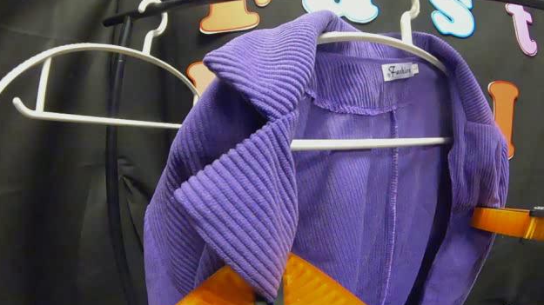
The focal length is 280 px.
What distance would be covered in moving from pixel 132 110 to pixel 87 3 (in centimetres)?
42.5

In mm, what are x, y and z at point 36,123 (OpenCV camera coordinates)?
(-522, -48, 453)

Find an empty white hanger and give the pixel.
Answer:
(63, 87)

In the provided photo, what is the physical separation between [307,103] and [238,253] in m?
0.140

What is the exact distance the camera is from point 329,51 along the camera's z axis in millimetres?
198

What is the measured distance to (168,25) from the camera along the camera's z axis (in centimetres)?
78.0

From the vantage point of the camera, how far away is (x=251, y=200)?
10.1 cm

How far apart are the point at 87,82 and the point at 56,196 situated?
372 millimetres

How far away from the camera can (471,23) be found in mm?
637

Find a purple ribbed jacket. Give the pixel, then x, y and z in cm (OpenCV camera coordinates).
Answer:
(341, 165), at (5.3, 1.2, 21.0)

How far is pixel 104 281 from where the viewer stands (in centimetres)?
64.4

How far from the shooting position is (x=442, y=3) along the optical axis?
2.095 ft

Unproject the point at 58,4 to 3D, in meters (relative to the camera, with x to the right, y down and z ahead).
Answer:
(-0.547, -0.397, 0.449)

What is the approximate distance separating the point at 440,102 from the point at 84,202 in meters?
0.818

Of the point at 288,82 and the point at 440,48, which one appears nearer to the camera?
the point at 288,82

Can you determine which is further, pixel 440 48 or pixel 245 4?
pixel 245 4

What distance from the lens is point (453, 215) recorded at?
0.245 meters

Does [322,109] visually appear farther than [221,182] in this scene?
Yes

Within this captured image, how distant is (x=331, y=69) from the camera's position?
201 millimetres
